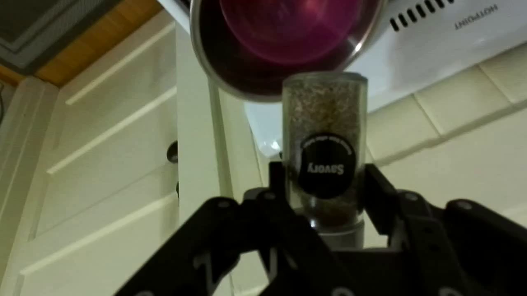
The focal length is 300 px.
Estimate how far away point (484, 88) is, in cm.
36.6
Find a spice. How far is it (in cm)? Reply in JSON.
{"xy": [325, 111], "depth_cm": 13.6}
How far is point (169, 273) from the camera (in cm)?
8.3
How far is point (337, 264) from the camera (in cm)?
7.8
